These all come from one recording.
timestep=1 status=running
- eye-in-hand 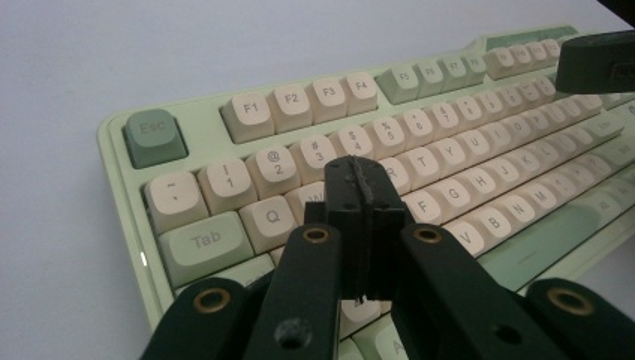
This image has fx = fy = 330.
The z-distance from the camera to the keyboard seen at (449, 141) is 16.0 cm.
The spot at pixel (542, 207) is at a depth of 15.4 cm.
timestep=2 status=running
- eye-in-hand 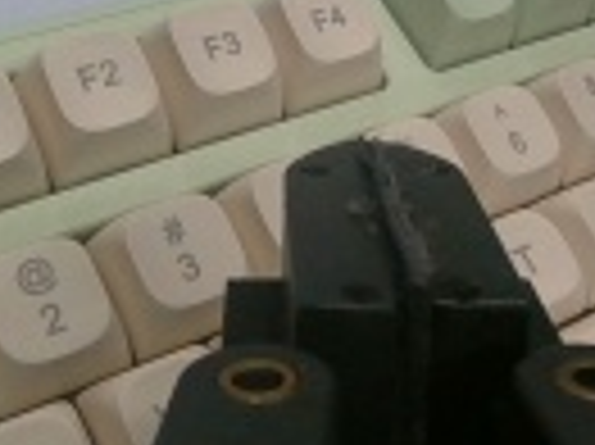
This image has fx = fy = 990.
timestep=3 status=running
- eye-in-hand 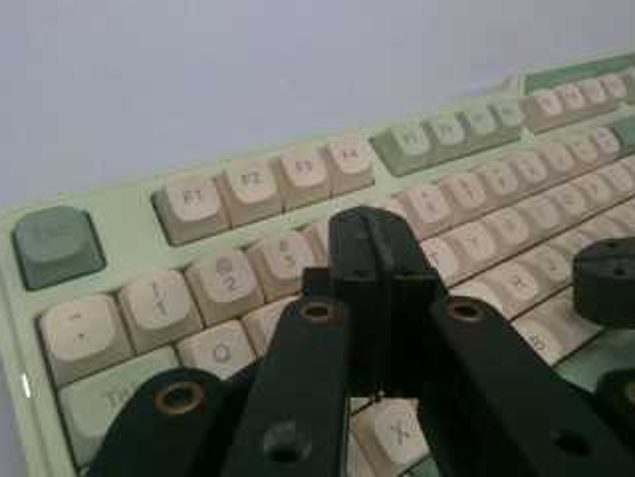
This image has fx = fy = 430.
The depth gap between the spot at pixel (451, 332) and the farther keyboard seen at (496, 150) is 11.9 cm.
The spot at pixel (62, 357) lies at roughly 9.9 cm from the camera.
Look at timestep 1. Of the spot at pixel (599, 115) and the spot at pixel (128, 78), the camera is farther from the spot at pixel (599, 115).
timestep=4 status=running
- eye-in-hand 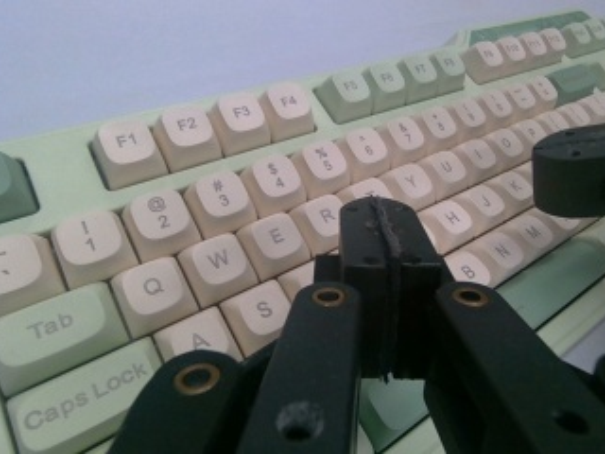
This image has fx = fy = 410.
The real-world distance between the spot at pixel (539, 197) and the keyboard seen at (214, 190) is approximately 10.5 cm.
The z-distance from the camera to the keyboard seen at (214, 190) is 12.6 cm.
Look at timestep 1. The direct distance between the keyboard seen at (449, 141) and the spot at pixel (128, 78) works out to 17.2 cm.
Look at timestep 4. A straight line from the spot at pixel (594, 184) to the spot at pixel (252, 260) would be 10.5 cm long.
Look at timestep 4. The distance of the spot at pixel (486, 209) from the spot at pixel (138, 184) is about 12.1 cm.
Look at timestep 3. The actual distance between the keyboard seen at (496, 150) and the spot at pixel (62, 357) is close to 17.4 cm.
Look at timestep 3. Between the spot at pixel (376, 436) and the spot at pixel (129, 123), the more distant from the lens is the spot at pixel (129, 123).
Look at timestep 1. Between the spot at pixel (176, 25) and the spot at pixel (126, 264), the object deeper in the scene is the spot at pixel (176, 25).
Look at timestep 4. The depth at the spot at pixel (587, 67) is 21.4 cm.
